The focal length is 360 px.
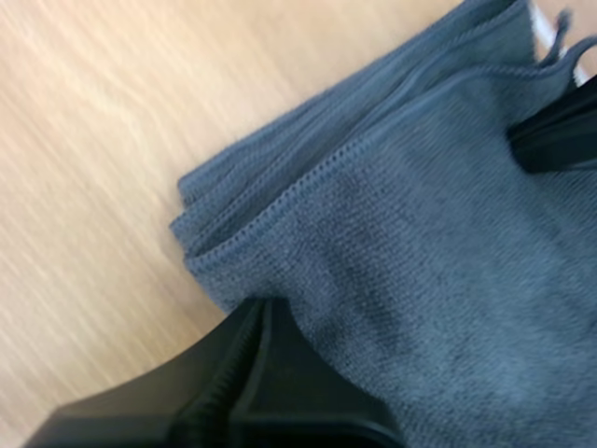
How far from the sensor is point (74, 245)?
114 mm

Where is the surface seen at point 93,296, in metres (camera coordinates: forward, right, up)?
(0.114, -0.067, -0.024)

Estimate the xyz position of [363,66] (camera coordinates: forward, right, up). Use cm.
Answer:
(16.4, 2.7, 7.0)

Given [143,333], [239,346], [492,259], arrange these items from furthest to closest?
[492,259], [143,333], [239,346]

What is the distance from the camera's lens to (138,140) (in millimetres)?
126

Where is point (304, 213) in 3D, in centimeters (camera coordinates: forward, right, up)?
(13.0, 0.0, 0.3)

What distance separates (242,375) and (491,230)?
12.7 cm

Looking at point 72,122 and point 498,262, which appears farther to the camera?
point 498,262

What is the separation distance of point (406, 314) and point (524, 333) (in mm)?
61

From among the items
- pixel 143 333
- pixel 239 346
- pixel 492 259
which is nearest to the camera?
pixel 239 346

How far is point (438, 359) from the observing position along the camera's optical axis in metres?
0.14

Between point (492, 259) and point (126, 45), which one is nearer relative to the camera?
point (126, 45)

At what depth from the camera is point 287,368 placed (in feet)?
0.24

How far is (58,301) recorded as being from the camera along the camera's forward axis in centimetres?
11.0

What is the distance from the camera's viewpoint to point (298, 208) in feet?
0.42

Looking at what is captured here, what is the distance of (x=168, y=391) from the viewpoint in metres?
0.06

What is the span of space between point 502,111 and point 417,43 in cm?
5.2

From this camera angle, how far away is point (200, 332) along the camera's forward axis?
4.79 inches

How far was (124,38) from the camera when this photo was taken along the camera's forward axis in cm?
13.1

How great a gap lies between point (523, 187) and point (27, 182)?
0.20 m

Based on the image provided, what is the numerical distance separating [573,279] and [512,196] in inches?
1.87

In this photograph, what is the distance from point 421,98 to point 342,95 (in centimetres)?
3.4
